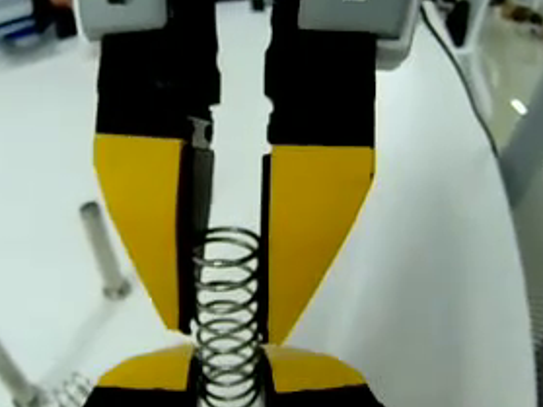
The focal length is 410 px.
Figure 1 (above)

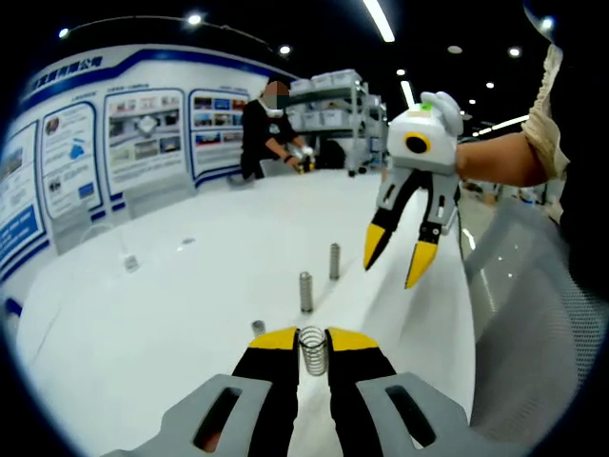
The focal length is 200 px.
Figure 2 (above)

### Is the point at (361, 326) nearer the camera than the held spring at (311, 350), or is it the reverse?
The held spring at (311, 350)

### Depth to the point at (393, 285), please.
About 28.2 centimeters

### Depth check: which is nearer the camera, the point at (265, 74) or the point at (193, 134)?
The point at (193, 134)

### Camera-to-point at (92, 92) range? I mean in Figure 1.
About 57.3 centimeters

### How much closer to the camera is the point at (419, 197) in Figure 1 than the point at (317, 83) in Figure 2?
181.6 centimeters

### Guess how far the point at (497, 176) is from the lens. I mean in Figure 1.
About 30.4 centimeters

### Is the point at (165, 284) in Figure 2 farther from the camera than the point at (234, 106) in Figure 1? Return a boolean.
False

